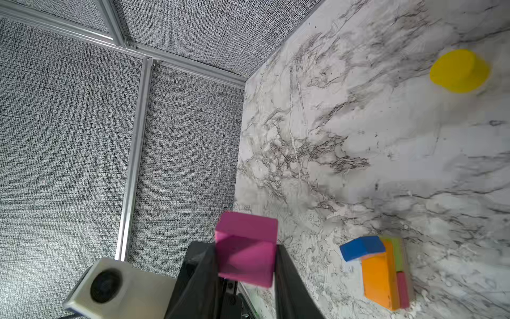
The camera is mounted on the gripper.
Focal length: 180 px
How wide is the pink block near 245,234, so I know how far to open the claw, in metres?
It's about 0.028 m across.
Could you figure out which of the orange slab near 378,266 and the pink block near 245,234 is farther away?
The orange slab sits farther back.
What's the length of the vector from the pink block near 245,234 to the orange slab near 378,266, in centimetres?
The distance is about 18.9 cm.
